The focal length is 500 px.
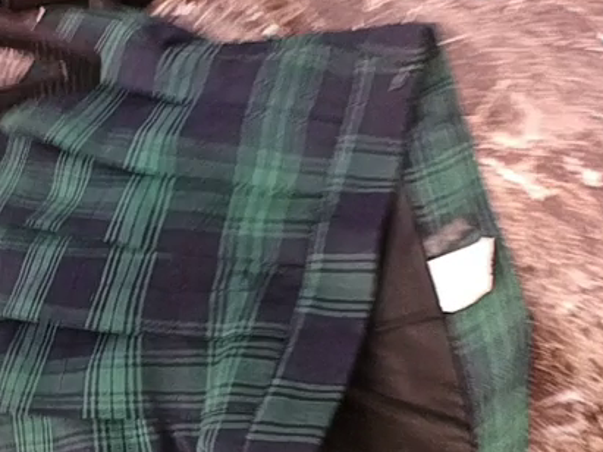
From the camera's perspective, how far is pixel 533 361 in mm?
250

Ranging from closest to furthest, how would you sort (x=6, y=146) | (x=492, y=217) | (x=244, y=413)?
1. (x=244, y=413)
2. (x=492, y=217)
3. (x=6, y=146)

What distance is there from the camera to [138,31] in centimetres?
36.3

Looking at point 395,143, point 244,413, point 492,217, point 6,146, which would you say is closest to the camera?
point 244,413

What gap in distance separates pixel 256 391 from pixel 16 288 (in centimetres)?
21.2

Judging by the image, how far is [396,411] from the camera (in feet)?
0.83

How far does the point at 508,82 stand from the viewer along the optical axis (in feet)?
1.00

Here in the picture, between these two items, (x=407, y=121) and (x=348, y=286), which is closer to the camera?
(x=348, y=286)

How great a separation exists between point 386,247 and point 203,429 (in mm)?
144

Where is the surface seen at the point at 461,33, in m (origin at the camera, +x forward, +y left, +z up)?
(0.326, -0.114, 0.135)

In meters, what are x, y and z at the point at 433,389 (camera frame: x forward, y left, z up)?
(0.251, -0.072, -0.085)

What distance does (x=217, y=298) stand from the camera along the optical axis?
300mm

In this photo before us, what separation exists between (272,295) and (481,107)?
178mm

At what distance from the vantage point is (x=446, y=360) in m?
0.25

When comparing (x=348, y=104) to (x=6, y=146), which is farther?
(x=6, y=146)

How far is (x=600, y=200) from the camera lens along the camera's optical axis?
0.27 meters

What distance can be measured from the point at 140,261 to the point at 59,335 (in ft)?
0.27

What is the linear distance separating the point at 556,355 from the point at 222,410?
0.608ft

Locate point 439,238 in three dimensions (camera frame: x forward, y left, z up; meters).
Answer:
(0.277, -0.078, -0.006)

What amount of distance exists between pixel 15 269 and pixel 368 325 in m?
0.27

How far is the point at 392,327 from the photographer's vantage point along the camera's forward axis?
0.885ft

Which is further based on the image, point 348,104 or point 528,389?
point 348,104

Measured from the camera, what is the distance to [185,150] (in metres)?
0.33
